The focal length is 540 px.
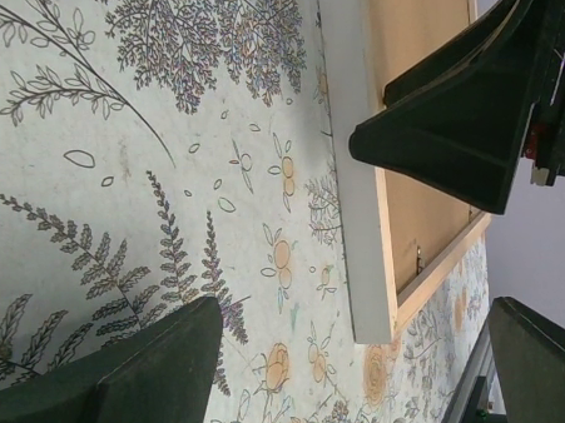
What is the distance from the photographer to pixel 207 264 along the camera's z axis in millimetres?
176

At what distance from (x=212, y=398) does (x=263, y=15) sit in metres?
0.144

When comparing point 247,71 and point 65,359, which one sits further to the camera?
point 247,71

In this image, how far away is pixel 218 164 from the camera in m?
0.184

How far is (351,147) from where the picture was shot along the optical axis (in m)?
0.252

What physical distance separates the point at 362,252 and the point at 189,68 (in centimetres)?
13.9

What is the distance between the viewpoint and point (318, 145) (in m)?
0.256

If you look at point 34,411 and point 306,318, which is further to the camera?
point 306,318

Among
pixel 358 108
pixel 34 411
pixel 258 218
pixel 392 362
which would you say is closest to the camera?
pixel 34 411

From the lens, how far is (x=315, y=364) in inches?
9.40

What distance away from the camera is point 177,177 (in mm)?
166

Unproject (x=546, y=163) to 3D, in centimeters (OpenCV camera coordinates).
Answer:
(11.4, -2.1, 21.9)

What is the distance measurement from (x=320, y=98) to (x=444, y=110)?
64 millimetres

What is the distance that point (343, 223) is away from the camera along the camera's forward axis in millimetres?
275

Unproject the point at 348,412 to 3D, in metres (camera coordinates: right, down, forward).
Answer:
(0.034, 0.102, 0.268)

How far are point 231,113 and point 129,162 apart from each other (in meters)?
0.053

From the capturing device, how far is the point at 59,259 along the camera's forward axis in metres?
0.129

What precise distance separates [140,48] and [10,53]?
1.57 inches

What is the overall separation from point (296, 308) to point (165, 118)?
3.93 inches

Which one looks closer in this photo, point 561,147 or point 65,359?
point 65,359

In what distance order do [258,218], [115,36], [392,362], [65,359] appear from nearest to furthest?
[65,359], [115,36], [258,218], [392,362]

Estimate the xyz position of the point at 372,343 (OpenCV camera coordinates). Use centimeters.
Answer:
(4.9, 7.2, 28.7)

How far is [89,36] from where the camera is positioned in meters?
0.141
